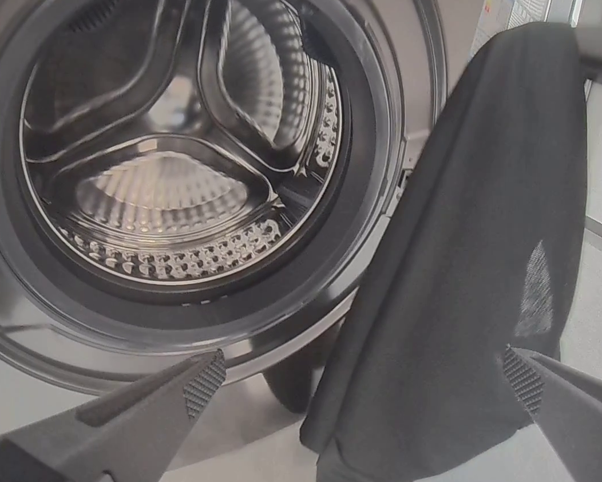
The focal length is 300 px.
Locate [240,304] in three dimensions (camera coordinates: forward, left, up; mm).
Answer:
(322, 65, -69)

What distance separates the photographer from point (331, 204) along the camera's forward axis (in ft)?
1.11

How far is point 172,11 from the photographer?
0.35m

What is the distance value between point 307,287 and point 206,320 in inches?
4.31

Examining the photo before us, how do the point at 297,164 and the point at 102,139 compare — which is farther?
the point at 297,164

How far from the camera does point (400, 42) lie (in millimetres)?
206

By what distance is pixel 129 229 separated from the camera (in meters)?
0.47

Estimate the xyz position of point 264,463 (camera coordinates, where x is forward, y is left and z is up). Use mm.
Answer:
(432, 71, -361)

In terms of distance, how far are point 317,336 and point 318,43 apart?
0.33 metres

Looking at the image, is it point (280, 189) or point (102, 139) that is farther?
point (280, 189)

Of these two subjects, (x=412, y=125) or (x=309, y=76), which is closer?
(x=412, y=125)

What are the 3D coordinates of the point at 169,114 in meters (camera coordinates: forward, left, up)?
(0.417, 0.206, 0.185)

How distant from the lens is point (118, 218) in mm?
453

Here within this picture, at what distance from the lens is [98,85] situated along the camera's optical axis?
14.05 inches

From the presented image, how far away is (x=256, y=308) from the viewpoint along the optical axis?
314mm

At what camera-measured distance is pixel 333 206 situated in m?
0.34

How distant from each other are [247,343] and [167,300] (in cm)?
9.5

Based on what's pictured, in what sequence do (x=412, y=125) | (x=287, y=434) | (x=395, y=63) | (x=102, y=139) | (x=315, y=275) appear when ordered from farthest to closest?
1. (x=287, y=434)
2. (x=102, y=139)
3. (x=315, y=275)
4. (x=412, y=125)
5. (x=395, y=63)

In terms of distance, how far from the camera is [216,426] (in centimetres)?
41.0

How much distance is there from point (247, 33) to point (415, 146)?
35.0cm

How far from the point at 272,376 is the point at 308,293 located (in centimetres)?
15.9

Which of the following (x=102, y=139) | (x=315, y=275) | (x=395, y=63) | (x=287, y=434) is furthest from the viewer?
(x=287, y=434)

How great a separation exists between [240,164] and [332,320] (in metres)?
0.31
